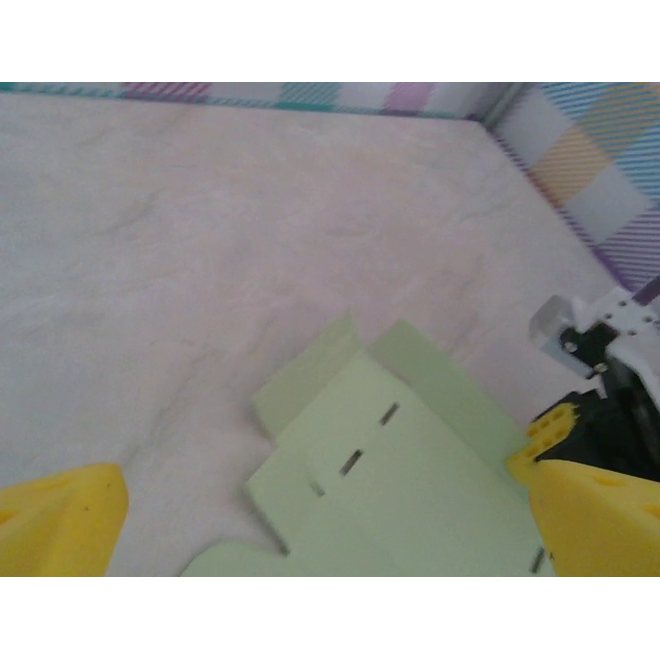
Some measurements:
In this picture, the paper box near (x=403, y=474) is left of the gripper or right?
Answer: Right.
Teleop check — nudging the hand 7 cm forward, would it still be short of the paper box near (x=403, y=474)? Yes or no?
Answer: Yes.
